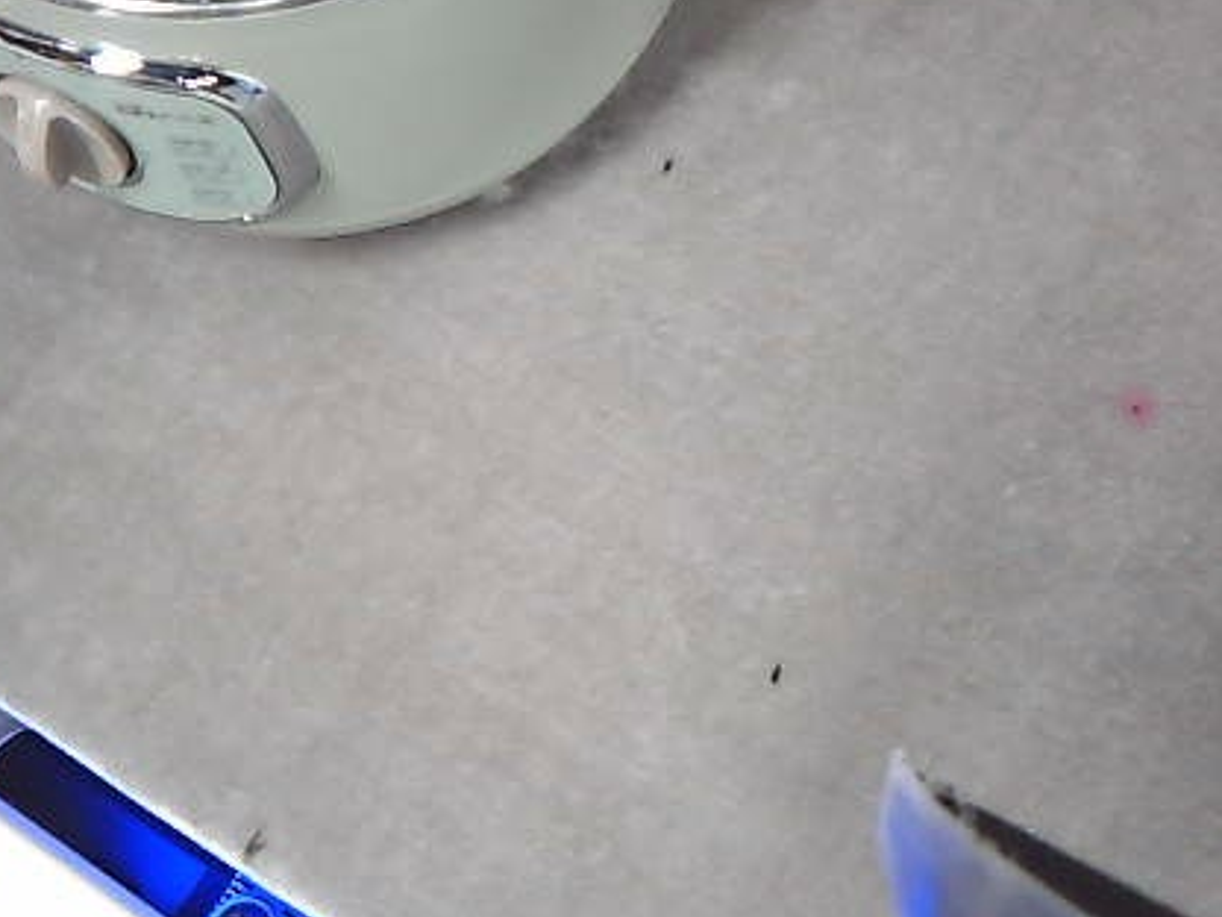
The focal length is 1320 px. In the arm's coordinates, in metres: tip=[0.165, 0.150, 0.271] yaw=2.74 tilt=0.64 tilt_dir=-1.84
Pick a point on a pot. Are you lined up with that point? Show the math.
Pot: at (345, 60)
Going straight down, the gripper lands at: (530, 861)
Gap right in the picture ≈ -0.041 m
Gap up in the picture ≈ 0.187 m
Picture right, in the arm's axes = (cos(yaw), sin(yaw)) = (cos(2.74), sin(2.74)) = (-0.920, 0.391)
Picture up, in the arm's axes = (-sin(yaw), cos(yaw)) = (-0.391, -0.920)
Move = gap right · picture right + gap up · picture up = -0.041 · (-0.920, 0.391) + 0.187 · (-0.391, -0.920) = (-0.035, -0.188) m
Goal = tip + move = (0.165, 0.150) + (-0.035, -0.188) = (0.130, -0.038) m
Length of the move = √((-0.035)² + (-0.188)²) = 0.191 m
Lined up (within 0.02 m)? 0.191 ≥ 0.02, so no
